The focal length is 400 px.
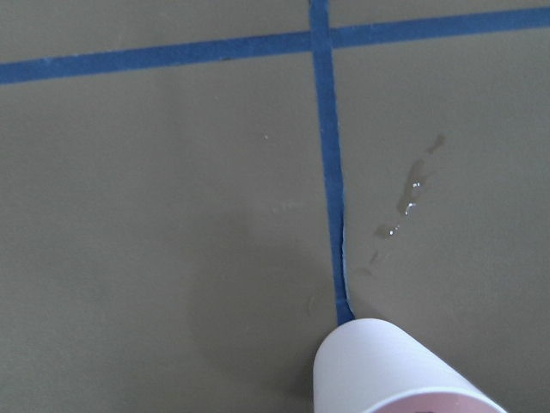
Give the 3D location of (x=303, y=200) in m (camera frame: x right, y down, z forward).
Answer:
(0.015, -0.005, 0.207)

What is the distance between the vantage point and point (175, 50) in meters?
0.194

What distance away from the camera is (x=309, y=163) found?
205mm

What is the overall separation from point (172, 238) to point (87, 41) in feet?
0.341

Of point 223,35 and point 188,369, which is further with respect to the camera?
point 188,369

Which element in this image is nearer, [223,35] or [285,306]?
[223,35]

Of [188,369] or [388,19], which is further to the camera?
[188,369]

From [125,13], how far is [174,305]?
0.147 m

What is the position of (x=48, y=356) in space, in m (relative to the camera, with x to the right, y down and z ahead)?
(-0.121, 0.079, 0.213)

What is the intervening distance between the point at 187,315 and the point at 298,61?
14.3 centimetres

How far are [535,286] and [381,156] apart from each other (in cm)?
11.5

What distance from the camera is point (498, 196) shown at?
21.2 cm

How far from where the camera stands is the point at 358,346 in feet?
0.592

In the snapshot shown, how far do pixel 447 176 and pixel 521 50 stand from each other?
7.3 centimetres

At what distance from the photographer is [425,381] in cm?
14.0

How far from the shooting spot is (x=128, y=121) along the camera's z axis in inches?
7.80

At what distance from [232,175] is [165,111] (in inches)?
1.80

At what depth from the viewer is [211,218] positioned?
207 millimetres

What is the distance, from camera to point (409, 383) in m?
0.138

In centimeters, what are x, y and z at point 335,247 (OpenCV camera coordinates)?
(3.2, 2.0, 21.2)

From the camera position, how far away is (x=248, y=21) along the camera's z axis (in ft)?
0.636
